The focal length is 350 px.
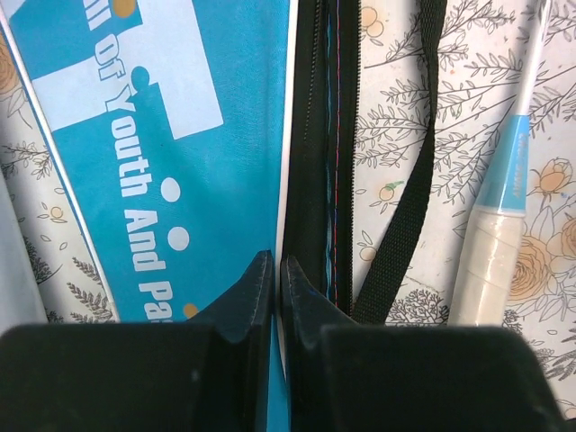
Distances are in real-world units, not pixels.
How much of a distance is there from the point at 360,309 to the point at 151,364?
191mm

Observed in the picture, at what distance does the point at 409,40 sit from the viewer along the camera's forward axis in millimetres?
183

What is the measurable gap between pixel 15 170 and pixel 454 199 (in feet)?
0.854

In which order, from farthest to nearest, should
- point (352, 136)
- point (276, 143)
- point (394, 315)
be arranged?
point (394, 315)
point (352, 136)
point (276, 143)

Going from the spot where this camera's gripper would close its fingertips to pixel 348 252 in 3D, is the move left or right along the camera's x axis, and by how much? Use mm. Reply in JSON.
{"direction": "right", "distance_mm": 39}

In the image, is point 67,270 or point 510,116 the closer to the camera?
point 510,116

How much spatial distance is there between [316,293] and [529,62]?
0.175 metres

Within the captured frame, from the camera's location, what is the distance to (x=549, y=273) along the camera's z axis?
0.663 ft

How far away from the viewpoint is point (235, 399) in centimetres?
5.9

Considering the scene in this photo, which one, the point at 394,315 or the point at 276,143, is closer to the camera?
the point at 276,143

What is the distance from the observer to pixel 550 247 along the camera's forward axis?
0.199 meters

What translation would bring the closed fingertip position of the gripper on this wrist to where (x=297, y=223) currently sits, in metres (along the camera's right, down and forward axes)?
(0.010, -0.016, 0.040)

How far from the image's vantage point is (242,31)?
0.534 feet

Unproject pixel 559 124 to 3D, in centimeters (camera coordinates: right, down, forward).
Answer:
(14.9, -5.0, 18.6)

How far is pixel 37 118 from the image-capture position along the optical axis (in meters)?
0.202

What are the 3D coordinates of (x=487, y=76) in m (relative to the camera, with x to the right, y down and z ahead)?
(0.109, -0.075, 0.184)

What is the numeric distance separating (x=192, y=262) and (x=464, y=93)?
0.569 ft

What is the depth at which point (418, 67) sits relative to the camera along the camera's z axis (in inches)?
7.29

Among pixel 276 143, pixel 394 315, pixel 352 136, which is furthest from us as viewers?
pixel 394 315

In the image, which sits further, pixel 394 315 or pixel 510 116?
pixel 394 315

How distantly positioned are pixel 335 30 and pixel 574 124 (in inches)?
5.38

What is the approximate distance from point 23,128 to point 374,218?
0.701 feet

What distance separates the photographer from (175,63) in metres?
0.173

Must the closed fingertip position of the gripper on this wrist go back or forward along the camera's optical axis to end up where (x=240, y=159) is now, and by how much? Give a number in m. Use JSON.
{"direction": "forward", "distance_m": 0.023}

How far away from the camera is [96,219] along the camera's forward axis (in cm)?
20.6

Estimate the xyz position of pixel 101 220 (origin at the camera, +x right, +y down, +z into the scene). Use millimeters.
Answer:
(-105, 0, 206)

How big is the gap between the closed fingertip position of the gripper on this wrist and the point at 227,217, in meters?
0.046
